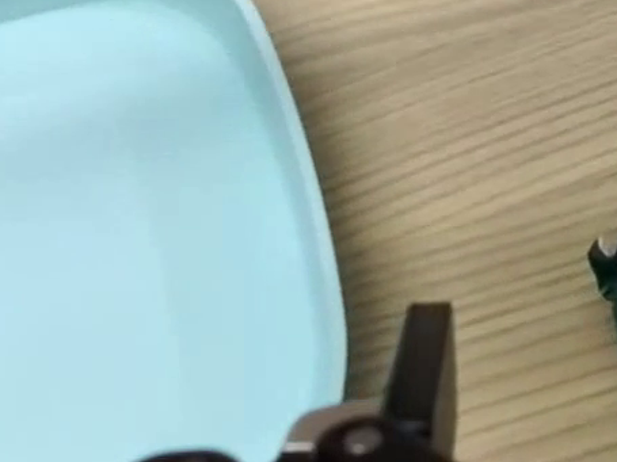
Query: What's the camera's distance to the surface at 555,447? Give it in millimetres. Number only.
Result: 254
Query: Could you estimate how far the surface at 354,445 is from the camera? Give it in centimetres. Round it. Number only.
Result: 11
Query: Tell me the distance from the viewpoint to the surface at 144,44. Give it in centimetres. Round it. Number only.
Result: 30
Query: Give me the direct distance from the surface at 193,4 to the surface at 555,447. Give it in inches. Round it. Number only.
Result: 6
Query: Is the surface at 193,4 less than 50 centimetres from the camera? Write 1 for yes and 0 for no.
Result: 1
